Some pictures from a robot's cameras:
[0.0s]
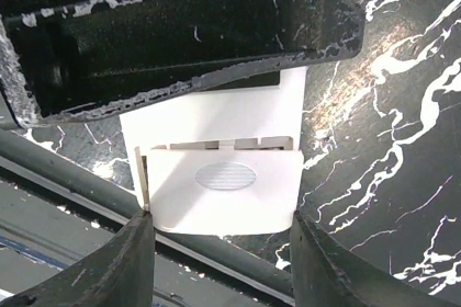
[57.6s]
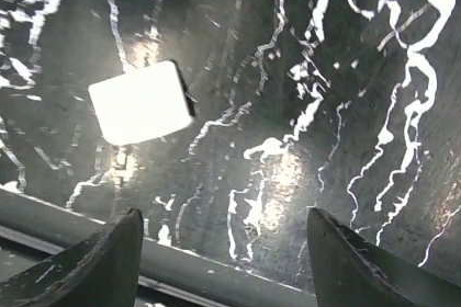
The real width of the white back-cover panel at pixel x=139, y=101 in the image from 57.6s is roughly 0.053 metres.
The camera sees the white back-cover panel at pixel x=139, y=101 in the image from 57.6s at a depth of 0.228 metres.
